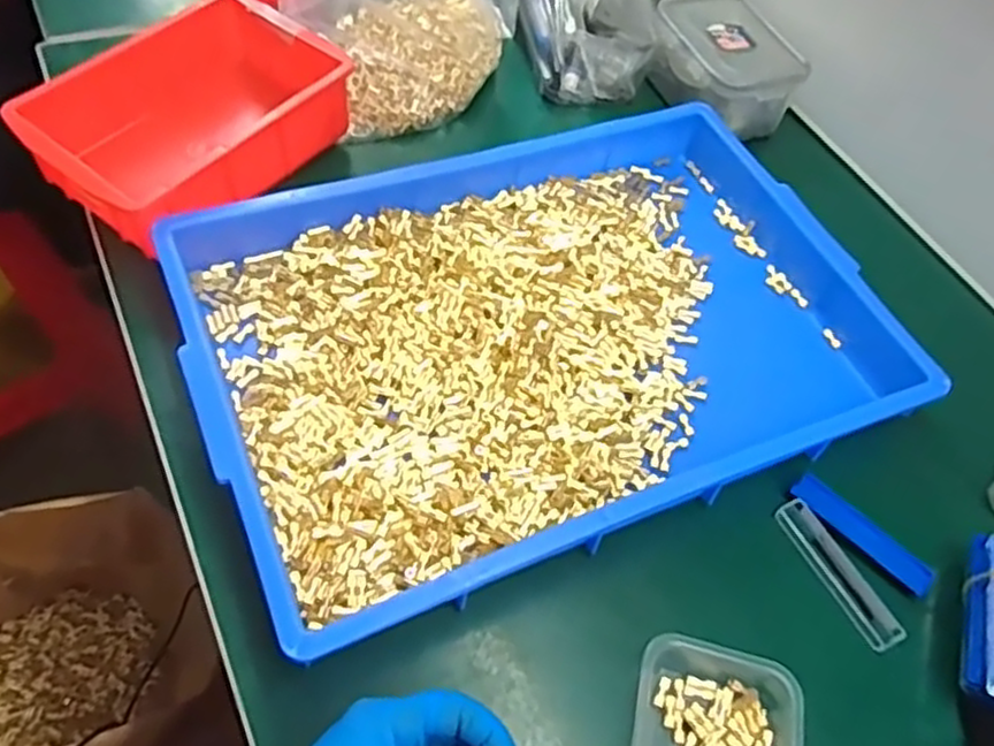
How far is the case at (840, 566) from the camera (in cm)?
46.0
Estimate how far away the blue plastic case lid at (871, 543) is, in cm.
46.8
